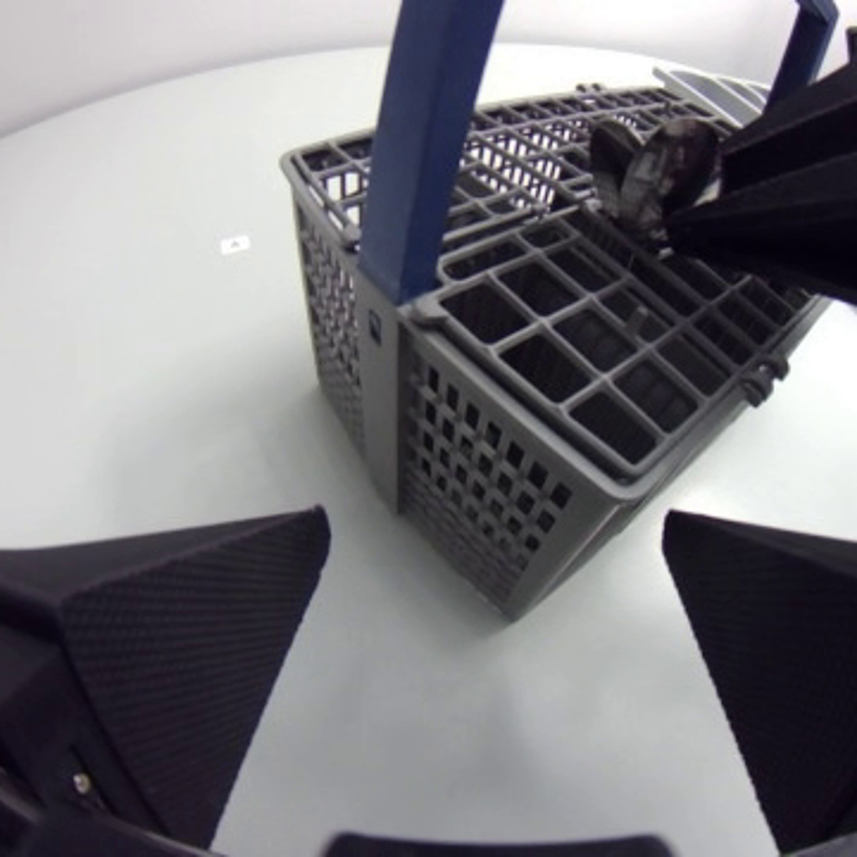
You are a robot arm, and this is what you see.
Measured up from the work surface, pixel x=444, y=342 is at 119 mm.
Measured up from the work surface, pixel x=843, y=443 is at 0 mm.
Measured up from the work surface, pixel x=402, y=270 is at 128 mm.
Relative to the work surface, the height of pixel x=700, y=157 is 156 mm.
